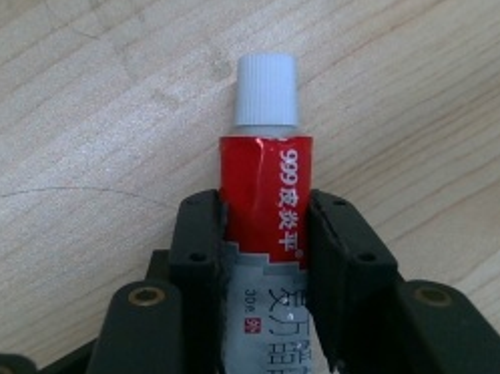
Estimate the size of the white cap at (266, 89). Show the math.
Real size ≈ 1.5 cm
Edges: (266, 53), (266, 125)
Size in pixels = 125 − 53 = 72 px
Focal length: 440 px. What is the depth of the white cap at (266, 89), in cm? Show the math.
Distance from the camera = focal length × real size / size in pixels = 440 × 1.5 / 72 = 9.2 cm
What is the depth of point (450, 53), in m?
0.116
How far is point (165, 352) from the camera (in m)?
0.059
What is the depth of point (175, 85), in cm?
11.4
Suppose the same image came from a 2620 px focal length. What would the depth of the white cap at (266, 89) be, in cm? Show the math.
Distance from the camera = focal length × real size / size in pixels = 2620 × 1.5 / 72 = 54.6 cm
